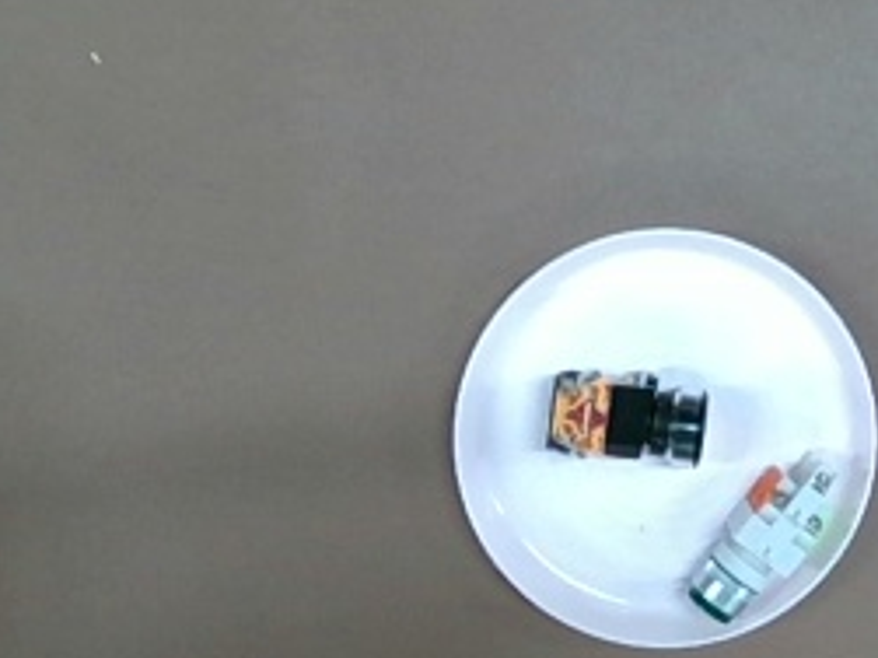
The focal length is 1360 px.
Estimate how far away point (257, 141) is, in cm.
59.0
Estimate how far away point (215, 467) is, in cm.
61.3
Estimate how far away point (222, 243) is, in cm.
59.7
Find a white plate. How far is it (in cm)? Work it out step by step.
Location: (599, 537)
Opposite edges: (456, 439), (876, 439)
Span in pixels = 876 - 456 = 420 px
Physical span: about 18.5 cm
Distance = focal length * physical span / span in pixels = 1360 * 18.5 / 420 = 59.9 cm
